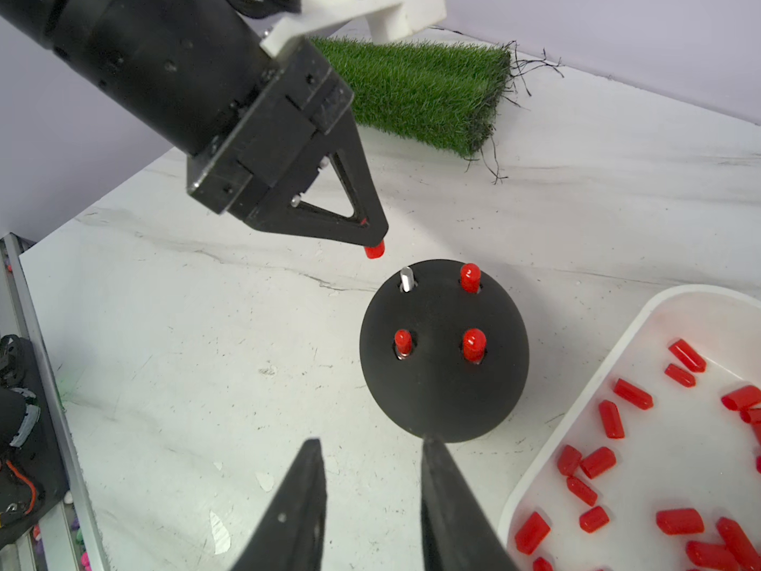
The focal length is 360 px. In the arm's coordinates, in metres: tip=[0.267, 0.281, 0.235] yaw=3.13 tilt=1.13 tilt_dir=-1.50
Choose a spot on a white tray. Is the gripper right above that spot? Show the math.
White tray: at (683, 315)
Spot straight below the gripper: (420, 516)
Offset right in the picture ≈ 0.205 m
Offset up in the picture ≈ 0.110 m
Picture right, in the arm's axes = (cos(yaw), sin(yaw)) = (cos(3.13), sin(3.13)) = (-1.000, 0.012)
Picture up, in the arm's axes = (-sin(yaw), cos(yaw)) = (-0.012, -1.000)
Move = offset right × picture right + offset up × picture up = 0.205 × (-1.000, 0.012) + 0.110 × (-0.012, -1.000) = (-0.206, -0.108) m
Target = tip + move = (0.267, 0.281) + (-0.206, -0.108) = (0.061, 0.173) m
Distance to move = √((-0.206)² + (-0.108)²) = 0.233 m
Lined up (within 0.02 m)? 0.233 ≥ 0.02, so no
